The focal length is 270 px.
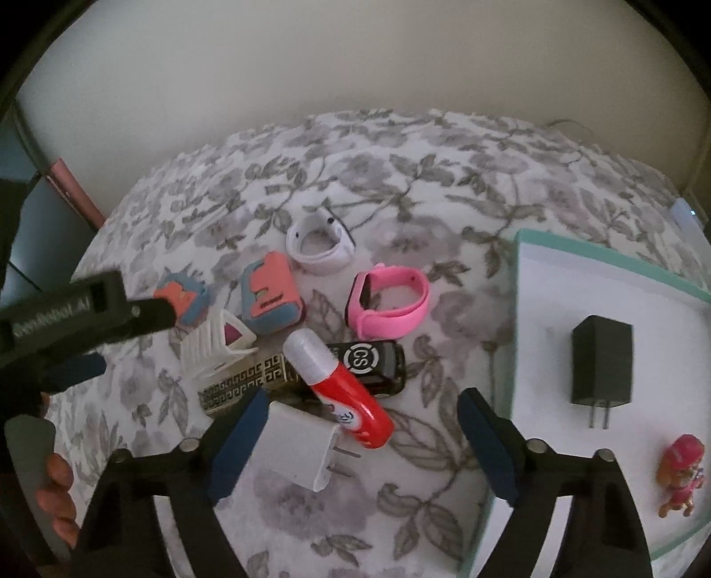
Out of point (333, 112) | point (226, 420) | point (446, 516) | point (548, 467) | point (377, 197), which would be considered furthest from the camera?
point (333, 112)

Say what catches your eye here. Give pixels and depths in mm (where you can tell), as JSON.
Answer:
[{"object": "red tube", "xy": [340, 391], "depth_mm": 124}, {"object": "teal tray", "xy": [579, 250], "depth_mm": 150}, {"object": "white charger", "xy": [302, 449], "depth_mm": 129}, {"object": "black charger", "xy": [602, 365]}]

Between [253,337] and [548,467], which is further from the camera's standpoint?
[253,337]

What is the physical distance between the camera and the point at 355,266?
20.6cm

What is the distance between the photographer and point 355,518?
12.7 centimetres

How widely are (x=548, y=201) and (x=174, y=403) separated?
383 mm

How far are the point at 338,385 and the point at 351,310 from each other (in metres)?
0.045

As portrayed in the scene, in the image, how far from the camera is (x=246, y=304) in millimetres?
175

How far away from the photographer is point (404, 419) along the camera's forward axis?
0.150 metres

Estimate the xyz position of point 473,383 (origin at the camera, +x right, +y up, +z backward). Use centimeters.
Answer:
(6.8, -4.2, -15.1)

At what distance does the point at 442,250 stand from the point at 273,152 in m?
0.299

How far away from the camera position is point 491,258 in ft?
0.614

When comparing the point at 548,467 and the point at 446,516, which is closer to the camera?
the point at 548,467

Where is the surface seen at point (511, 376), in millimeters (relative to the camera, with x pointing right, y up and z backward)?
(83, -35, -131)

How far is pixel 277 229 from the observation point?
246 mm

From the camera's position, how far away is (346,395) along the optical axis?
125 millimetres

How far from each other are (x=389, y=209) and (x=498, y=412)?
0.182 meters

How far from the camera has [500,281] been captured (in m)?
0.178
